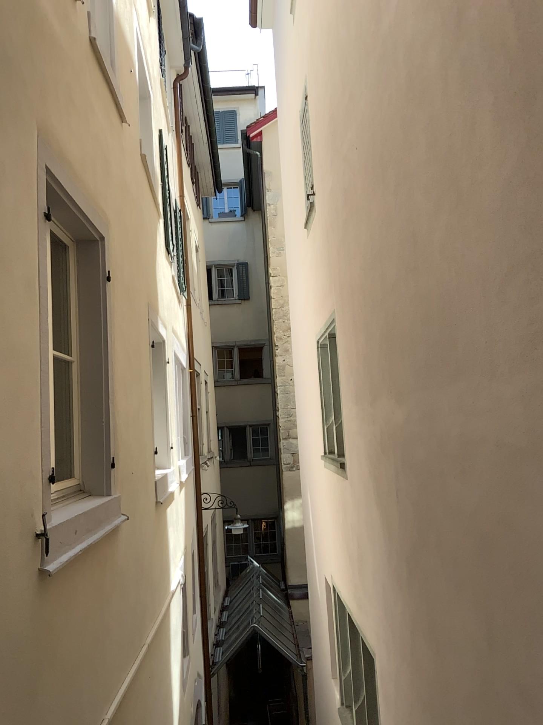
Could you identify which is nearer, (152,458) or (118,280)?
(118,280)

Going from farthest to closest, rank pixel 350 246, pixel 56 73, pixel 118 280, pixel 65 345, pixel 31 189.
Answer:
pixel 350 246 → pixel 118 280 → pixel 65 345 → pixel 56 73 → pixel 31 189

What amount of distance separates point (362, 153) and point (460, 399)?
2064mm

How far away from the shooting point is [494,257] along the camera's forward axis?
1.90 m

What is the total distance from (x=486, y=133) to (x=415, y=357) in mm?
1220

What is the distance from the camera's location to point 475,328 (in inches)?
83.4

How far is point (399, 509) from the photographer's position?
11.1 ft

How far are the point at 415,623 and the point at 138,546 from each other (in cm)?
192

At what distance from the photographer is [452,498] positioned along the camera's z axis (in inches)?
96.8

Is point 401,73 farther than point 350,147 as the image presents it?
No

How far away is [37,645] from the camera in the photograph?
2.18 m

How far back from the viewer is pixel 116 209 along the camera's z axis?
390cm

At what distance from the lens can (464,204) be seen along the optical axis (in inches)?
83.8

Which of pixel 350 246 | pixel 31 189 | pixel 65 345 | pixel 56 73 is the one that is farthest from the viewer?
pixel 350 246

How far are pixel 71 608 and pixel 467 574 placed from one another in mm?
1656

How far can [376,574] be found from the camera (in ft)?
13.2

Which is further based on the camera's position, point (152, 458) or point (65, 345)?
point (152, 458)

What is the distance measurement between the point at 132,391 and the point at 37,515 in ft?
7.12

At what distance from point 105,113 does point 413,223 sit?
7.14ft

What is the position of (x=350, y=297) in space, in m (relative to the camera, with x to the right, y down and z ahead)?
(0.58, -0.47, 4.50)

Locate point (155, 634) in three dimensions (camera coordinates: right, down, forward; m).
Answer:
(-0.88, 2.05, 4.52)

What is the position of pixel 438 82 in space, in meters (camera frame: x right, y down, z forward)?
(0.63, -1.06, 2.31)

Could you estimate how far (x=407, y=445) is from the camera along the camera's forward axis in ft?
10.3
